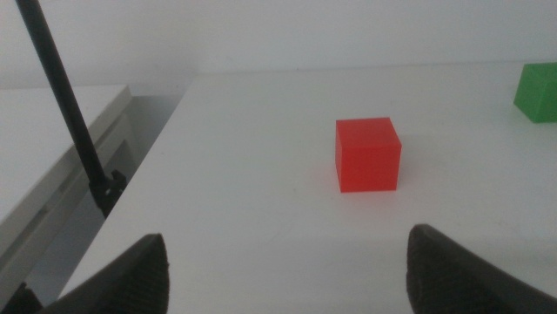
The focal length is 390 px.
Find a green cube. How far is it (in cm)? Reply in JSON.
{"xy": [538, 90], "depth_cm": 44.1}
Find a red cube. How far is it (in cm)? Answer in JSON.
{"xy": [368, 154], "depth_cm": 33.9}
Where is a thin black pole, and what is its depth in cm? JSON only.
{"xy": [64, 113], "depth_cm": 43.1}
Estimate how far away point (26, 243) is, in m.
0.38
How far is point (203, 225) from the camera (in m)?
0.35
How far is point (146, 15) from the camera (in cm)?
59.8
